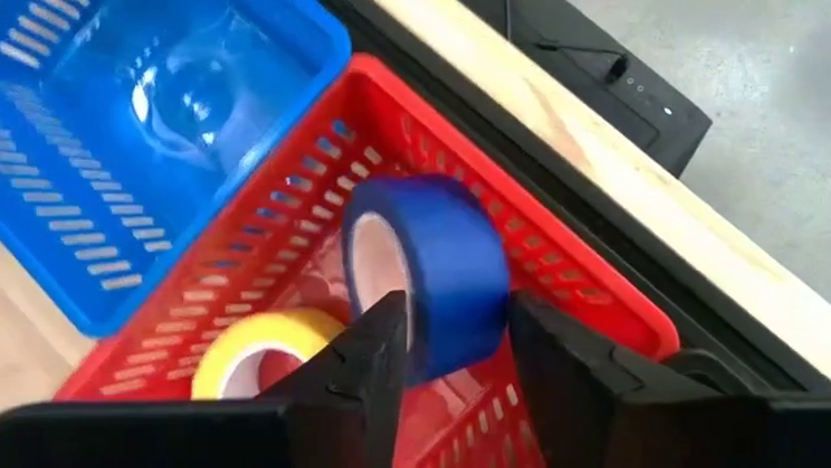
If the picture loses rows of pixels from its bottom, does the blue tape roll at [422, 242] outlast the yellow tape roll at [295, 332]?
yes
If the left side of the image is trimmed away right up to the gripper, is the yellow tape roll at [295, 332] removed?
yes
